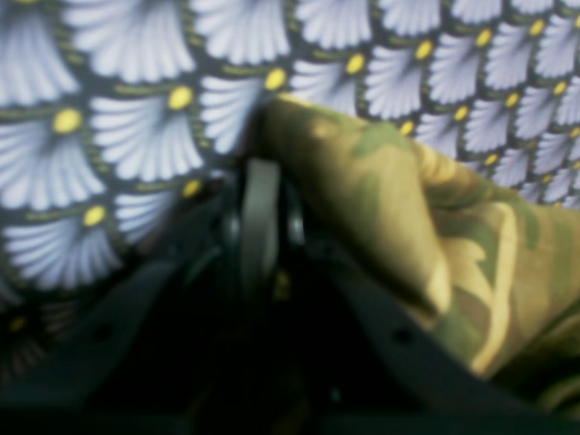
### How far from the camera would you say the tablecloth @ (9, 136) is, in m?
It's about 0.079 meters away.

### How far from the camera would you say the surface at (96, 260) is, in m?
It's about 0.103 meters away.

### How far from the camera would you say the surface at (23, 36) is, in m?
It's about 0.073 meters away.

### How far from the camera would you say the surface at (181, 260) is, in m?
It's about 0.082 meters away.

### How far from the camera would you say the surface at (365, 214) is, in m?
It's about 0.098 meters away.

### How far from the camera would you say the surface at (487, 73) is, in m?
It's about 0.155 meters away.

